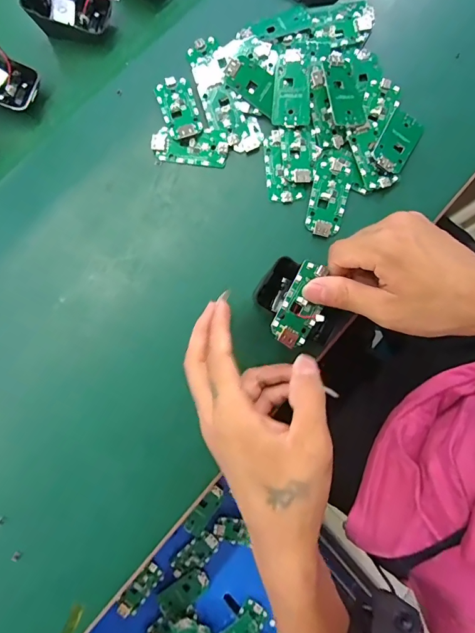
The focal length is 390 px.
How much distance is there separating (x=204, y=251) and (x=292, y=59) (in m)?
0.181

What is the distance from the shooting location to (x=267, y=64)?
1.029ft

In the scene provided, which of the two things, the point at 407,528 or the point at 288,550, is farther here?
the point at 407,528

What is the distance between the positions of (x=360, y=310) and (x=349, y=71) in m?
0.211

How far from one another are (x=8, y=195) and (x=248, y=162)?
0.213 meters

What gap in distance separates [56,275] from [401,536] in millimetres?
425

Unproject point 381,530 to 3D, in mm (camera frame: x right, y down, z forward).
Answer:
(157, 218, 457)

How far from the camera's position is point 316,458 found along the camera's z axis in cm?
24.3

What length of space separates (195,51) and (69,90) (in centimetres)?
12.5

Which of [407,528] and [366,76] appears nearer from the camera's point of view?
[366,76]

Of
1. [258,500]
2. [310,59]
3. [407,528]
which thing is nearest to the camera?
[258,500]

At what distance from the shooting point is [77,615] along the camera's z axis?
322 millimetres

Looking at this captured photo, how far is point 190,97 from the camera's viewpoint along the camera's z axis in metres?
0.318

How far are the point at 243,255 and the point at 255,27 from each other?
8.25 inches

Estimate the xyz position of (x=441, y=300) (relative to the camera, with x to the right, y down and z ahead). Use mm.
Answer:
(128, -14, 241)

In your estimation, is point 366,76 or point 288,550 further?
point 366,76

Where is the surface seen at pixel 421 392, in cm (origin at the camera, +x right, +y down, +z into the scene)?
(20.3, 7.5, 44.1)

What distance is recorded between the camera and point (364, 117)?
12.18 inches

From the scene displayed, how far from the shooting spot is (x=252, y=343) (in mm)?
325

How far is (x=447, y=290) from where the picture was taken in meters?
0.239

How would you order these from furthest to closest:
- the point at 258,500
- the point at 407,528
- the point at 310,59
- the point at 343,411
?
the point at 343,411
the point at 407,528
the point at 310,59
the point at 258,500

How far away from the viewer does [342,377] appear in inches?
21.59

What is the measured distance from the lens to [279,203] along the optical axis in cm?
32.1
